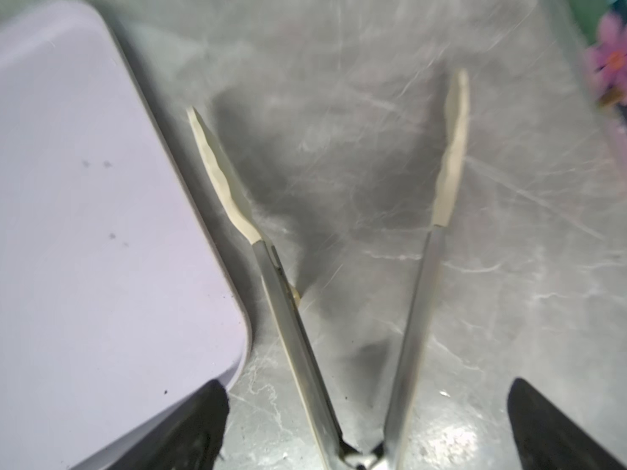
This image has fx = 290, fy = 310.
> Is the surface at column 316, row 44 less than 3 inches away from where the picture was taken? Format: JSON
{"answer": false}
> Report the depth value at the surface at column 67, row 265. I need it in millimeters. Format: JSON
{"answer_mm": 215}
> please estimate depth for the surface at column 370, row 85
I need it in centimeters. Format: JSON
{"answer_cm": 18.6}
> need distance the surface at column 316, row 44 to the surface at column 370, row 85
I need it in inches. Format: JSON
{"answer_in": 1.8}
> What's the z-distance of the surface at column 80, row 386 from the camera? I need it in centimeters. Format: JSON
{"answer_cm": 20.5}
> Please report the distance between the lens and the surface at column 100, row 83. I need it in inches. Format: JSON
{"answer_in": 8.7}
